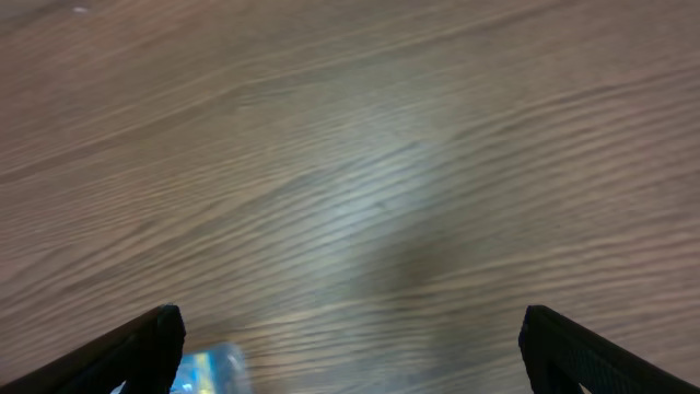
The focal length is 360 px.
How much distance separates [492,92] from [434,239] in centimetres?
14.0

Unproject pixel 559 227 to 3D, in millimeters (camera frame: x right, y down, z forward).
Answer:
(180, 27, 299)

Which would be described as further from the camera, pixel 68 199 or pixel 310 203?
pixel 68 199

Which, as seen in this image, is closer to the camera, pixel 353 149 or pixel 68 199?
pixel 353 149

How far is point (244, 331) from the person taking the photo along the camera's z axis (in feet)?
1.07

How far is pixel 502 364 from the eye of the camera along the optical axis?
0.972 feet

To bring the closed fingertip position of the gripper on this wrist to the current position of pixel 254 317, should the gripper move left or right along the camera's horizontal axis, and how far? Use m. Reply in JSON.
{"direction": "left", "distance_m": 0.085}

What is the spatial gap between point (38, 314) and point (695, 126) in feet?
2.06

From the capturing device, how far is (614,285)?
290 mm

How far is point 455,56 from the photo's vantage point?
12.64 inches

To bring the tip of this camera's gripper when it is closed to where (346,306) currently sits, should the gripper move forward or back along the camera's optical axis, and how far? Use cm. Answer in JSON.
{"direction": "forward", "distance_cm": 22.2}

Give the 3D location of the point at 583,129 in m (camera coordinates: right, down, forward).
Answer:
(0.203, -0.056, 0.302)

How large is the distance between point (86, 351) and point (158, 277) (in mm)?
308

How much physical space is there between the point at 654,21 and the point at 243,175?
15.21 inches

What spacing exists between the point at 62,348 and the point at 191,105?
272mm

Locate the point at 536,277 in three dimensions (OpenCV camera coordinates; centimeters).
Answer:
(16.0, 6.9, 29.8)

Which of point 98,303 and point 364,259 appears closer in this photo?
point 364,259

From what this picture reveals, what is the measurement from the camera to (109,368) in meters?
0.07

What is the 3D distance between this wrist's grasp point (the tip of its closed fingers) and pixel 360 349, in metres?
0.24

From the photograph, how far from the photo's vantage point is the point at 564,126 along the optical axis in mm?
304

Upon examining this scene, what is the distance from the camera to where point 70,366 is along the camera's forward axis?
6.3cm

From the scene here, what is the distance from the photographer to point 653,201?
0.29 m

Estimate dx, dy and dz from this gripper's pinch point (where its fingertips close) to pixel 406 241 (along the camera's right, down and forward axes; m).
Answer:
(0.053, 0.006, 0.219)

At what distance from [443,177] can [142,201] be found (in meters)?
0.29

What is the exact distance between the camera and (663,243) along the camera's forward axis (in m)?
0.29
